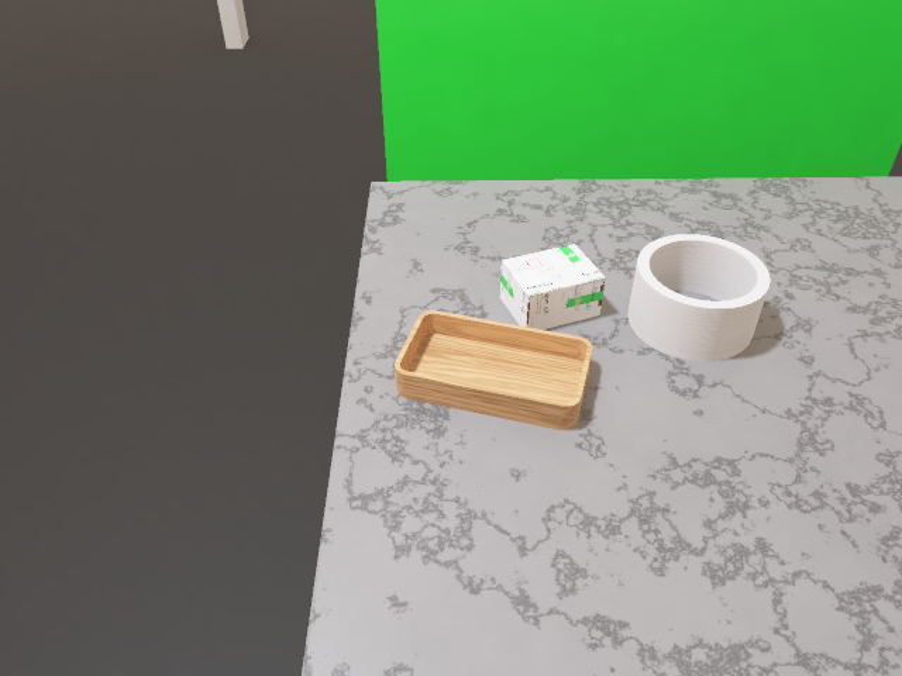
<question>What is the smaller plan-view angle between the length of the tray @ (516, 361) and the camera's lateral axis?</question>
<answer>about 16°</answer>
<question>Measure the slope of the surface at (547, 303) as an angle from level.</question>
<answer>about 90°</answer>
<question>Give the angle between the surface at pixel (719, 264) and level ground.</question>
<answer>about 90°</answer>
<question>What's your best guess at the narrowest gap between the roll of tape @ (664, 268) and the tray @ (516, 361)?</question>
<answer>about 2 inches</answer>
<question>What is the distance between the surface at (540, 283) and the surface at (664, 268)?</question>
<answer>about 4 inches</answer>
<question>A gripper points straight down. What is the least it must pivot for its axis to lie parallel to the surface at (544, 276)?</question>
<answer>about 90°</answer>
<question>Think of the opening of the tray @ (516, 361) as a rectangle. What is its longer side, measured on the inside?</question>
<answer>about 5 inches</answer>
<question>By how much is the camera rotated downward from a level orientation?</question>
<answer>about 40°</answer>
